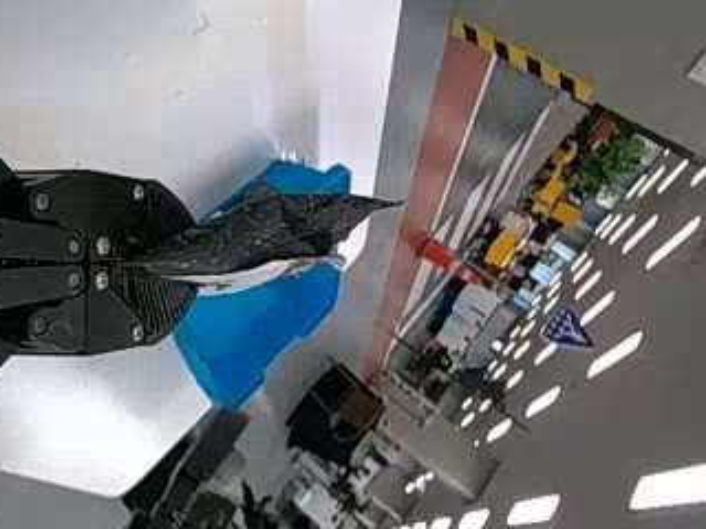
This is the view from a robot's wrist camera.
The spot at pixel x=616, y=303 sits 727.1cm from the camera.
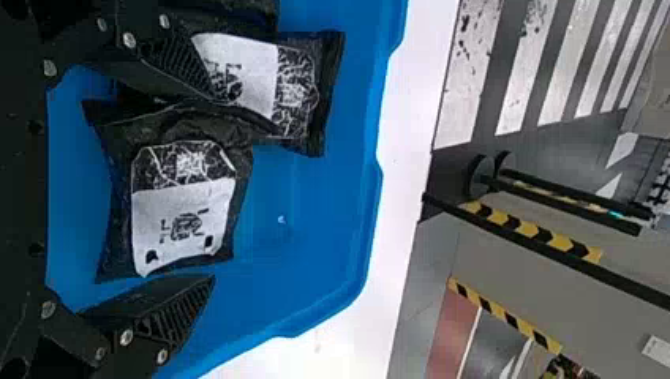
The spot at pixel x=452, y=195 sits 221.1cm from the camera.
